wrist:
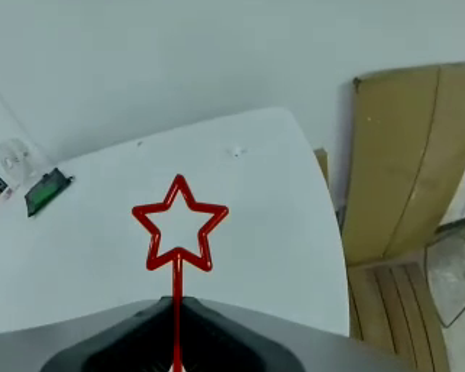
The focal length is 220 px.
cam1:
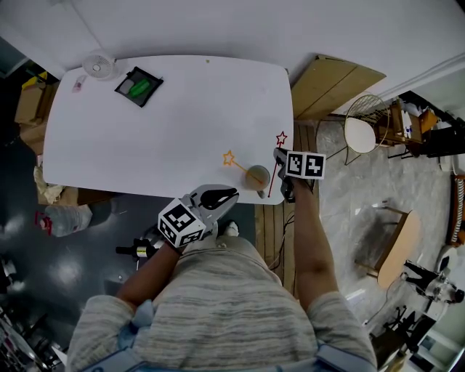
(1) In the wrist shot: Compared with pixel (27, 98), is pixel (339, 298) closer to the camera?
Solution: yes
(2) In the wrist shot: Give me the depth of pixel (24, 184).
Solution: Roughly 0.500m.
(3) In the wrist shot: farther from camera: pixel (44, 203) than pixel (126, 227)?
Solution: yes
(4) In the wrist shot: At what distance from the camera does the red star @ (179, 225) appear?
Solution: I'd estimate 0.272m.
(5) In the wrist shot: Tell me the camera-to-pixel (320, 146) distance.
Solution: The camera is 0.703m from pixel (320, 146).
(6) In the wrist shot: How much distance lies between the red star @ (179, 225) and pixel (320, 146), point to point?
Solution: Estimated: 0.583m.
